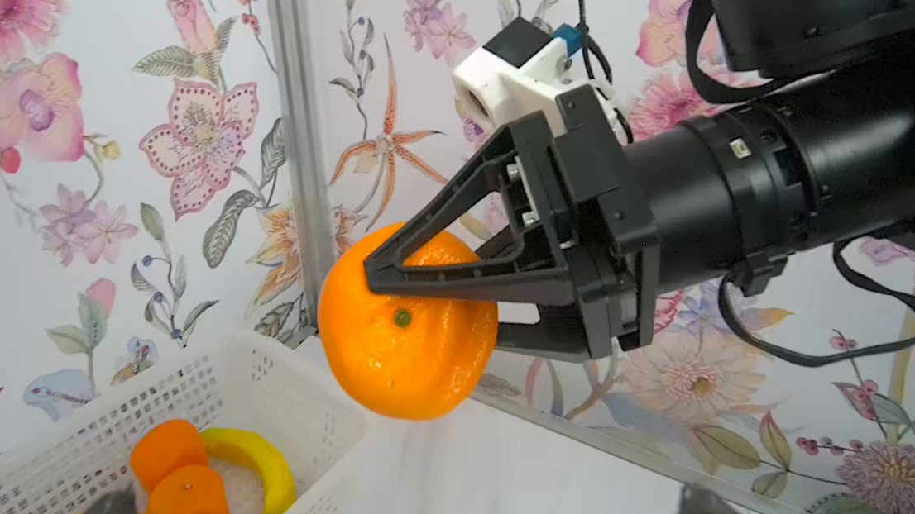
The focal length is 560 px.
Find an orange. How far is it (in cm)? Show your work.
Position in the image: (405, 348)
Edges: (330, 271), (471, 391)
Span in the image = √((471 − 330)² + (391 − 271)²) = 185 px
Actual span ≈ 7.1 cm
Depth = focal length × actual span ÷ span in the image = 560 × 7.1 ÷ 185 = 21.5 cm
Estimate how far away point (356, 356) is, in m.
0.21
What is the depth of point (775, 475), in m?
0.60
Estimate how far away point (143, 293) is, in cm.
64.6
